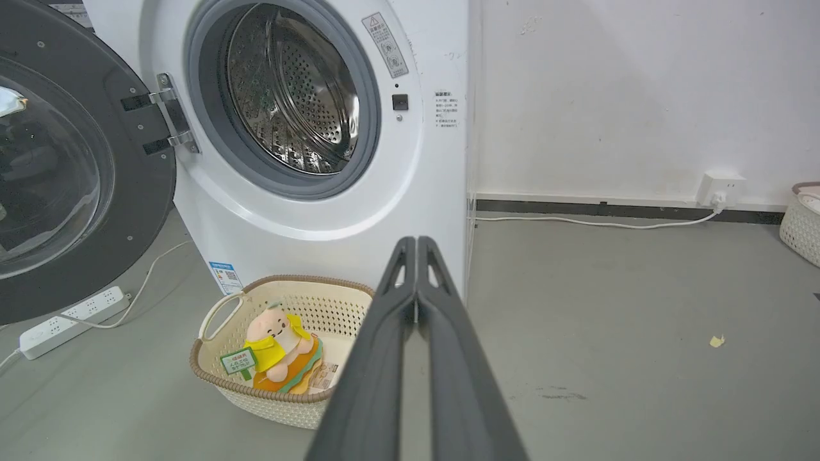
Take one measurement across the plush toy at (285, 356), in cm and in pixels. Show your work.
Actual span ≈ 13.4 cm
Edges: (246, 337), (312, 369)
Span in the image = √((312 - 246)² + (369 - 337)²) = 73 px
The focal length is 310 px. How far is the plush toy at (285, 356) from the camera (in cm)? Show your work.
Distance = focal length · actual span / span in the image = 310 · 13.4 / 73 = 56.9 cm
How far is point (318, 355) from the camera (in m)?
0.605
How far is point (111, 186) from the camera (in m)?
0.479
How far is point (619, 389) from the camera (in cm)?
54.8
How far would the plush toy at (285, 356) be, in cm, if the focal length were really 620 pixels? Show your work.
Distance = focal length · actual span / span in the image = 620 · 13.4 / 73 = 113.8 cm
